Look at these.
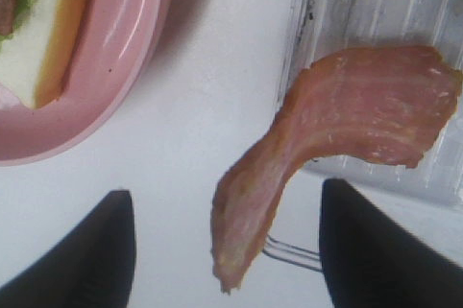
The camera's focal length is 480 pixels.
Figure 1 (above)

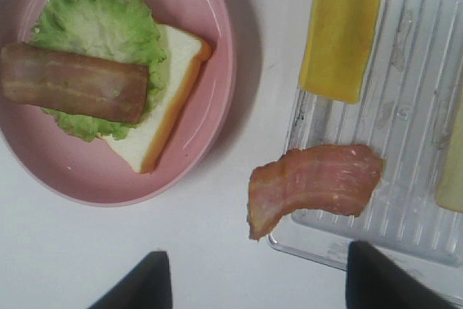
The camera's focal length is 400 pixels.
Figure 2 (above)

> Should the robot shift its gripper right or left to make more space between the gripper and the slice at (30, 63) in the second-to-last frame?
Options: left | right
right
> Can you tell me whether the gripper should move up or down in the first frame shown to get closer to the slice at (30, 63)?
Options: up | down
up
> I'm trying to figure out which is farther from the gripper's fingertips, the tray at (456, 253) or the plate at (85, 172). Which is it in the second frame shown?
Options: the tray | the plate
the plate
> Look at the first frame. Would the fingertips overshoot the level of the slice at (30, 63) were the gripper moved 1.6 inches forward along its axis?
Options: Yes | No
No
